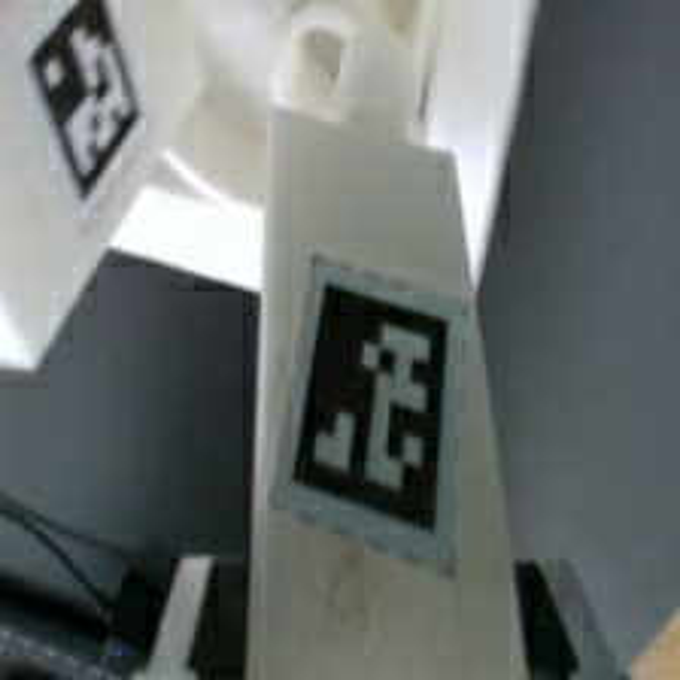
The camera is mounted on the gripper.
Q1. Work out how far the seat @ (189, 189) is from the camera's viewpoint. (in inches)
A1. 6 in or so.

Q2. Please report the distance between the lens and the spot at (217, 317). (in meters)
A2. I'd say 0.23 m.

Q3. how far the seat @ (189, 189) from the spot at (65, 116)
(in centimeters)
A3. It's about 6 cm.

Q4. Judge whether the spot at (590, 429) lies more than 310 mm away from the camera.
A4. nope

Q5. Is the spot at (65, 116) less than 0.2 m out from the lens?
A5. yep

